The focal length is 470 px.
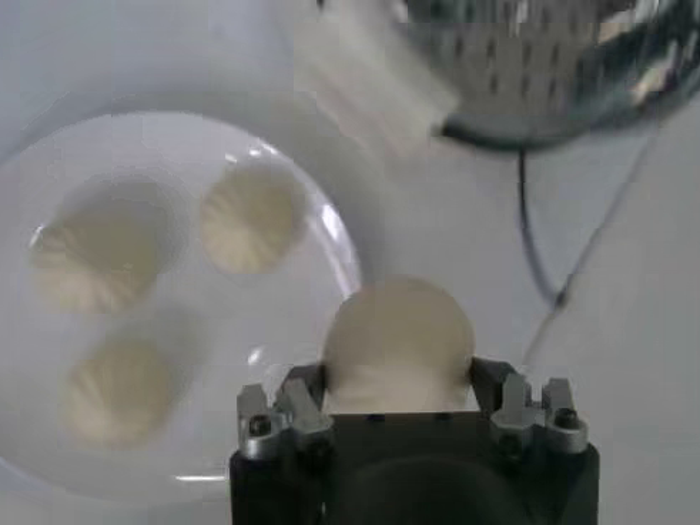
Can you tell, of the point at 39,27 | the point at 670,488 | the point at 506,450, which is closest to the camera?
the point at 506,450

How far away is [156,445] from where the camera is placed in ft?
1.33

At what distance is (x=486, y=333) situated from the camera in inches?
19.93

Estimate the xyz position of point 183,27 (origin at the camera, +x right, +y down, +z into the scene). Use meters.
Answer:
(-0.136, -0.192, 0.397)

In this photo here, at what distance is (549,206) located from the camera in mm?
513

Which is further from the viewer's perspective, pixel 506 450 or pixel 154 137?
pixel 154 137

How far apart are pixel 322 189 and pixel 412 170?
93 millimetres

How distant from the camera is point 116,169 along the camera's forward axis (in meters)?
0.38

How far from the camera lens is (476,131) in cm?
30.8

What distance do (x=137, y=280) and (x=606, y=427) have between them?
0.52 meters

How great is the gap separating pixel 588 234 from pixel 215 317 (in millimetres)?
420

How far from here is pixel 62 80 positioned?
377 mm

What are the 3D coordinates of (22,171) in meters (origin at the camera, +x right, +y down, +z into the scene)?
(-0.235, -0.065, 0.357)

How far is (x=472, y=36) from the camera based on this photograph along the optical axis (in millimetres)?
306

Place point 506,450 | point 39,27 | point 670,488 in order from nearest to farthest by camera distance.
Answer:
point 506,450 < point 39,27 < point 670,488

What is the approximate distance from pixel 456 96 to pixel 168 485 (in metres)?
0.39

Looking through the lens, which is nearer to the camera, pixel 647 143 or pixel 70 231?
pixel 70 231

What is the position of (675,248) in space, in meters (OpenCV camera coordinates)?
(0.397, -0.017, 0.540)

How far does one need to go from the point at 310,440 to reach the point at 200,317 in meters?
0.30

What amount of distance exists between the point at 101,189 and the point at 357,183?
0.21 meters

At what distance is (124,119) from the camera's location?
36.9 cm

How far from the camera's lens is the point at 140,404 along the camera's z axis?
1.306ft
